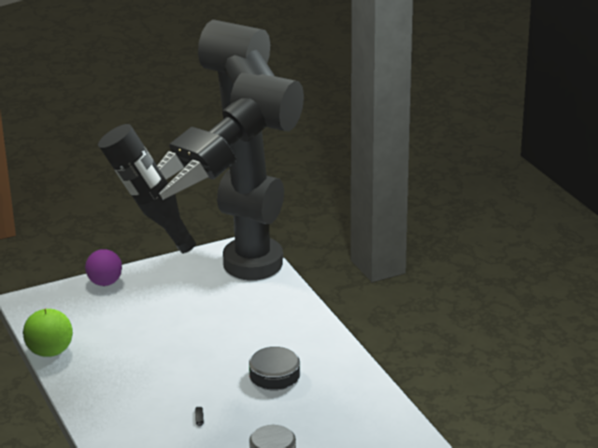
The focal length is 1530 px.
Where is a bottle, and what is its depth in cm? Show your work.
Position in the image: (145, 183)
Edge pixels: (111, 131), (191, 250)
Span in pixels = √((191 − 111)² + (250 − 131)²) = 143 px
Real span ≈ 23.8 cm
Distance = focal length × real span ÷ span in pixels = 1530 × 23.8 ÷ 143 = 254.6 cm
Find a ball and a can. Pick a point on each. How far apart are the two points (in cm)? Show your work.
Ball: at (104, 267), depth ≈ 274.6 cm
Can: at (274, 368), depth ≈ 250.1 cm
Offset in the image plane ≈ 34.6 cm
Depth offset = 274.6 − 250.1 = 24.5 cm
Distance = √(offset in the image plane² + depth offset²) = √(34.6² + 24.5²) = 42.4 cm
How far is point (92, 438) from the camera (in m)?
2.405
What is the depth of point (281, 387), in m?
2.501
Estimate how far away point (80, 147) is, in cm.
479.3
